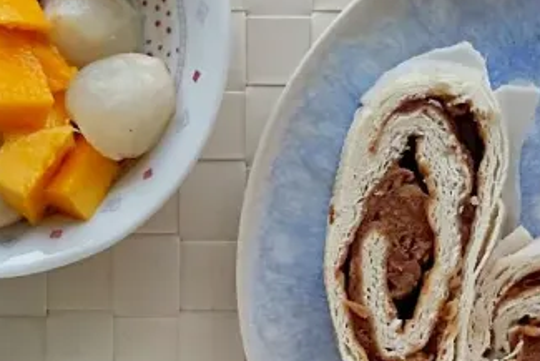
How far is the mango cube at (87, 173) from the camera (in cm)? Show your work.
Opposite edges: (93, 147), (53, 210)
Physical size ≈ 2.1 cm
Size in the image = √((93 - 53)² + (210 - 147)²) = 75 px
Focal length ≈ 1430 px
Distance = focal length · physical size / size in the image = 1430 · 2.1 / 75 = 40.0 cm
